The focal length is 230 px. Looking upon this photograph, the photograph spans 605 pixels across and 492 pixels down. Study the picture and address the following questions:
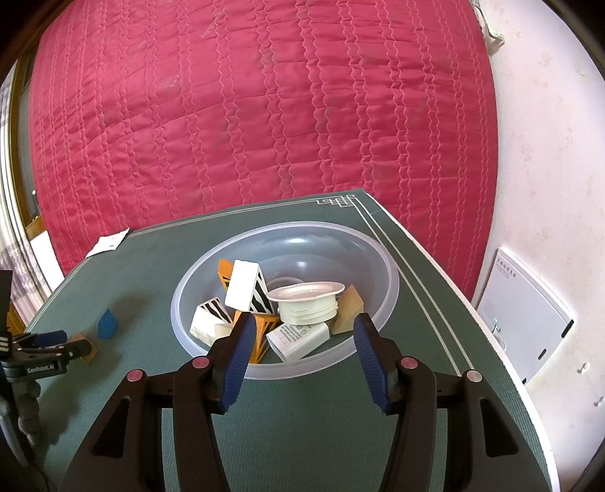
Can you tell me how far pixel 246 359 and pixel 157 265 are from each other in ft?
1.114

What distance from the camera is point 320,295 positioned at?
0.561ft

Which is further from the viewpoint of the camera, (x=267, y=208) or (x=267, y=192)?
(x=267, y=192)

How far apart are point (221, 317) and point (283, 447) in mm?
117

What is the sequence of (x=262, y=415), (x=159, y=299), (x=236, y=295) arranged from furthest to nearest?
(x=159, y=299), (x=236, y=295), (x=262, y=415)

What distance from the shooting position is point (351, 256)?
27.0 centimetres

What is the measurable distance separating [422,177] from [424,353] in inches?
19.85

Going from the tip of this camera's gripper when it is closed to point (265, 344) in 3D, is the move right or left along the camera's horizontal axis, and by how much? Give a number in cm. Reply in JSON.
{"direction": "left", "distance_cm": 3.3}

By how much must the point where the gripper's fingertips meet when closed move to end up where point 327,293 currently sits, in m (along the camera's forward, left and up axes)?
(0.046, -0.017, 0.008)

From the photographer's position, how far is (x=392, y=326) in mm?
192

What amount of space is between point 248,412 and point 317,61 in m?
0.605

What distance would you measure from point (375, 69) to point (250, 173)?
39.4cm

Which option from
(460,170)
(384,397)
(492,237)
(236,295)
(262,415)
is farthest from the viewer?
(492,237)

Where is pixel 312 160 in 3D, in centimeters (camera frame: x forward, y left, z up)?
(50.4, -1.9, 22.0)

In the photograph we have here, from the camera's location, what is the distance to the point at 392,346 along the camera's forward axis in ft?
0.293

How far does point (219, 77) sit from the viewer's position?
0.385 m

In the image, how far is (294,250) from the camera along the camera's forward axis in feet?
1.005

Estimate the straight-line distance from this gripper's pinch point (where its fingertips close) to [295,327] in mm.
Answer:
53

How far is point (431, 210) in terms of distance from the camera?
564 mm

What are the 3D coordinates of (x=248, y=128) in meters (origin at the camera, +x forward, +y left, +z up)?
(0.457, 0.124, 0.287)

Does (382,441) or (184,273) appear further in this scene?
(184,273)

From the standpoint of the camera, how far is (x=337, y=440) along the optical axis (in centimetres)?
11.5

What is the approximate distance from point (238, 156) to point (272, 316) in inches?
16.85

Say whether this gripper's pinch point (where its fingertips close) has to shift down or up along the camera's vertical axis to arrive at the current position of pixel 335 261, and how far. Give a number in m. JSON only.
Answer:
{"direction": "up", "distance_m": 0.030}

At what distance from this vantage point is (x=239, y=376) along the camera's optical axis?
8.4 cm

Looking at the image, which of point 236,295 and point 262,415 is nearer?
point 262,415

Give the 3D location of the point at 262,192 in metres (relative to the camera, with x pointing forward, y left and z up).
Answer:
(0.531, 0.097, 0.151)
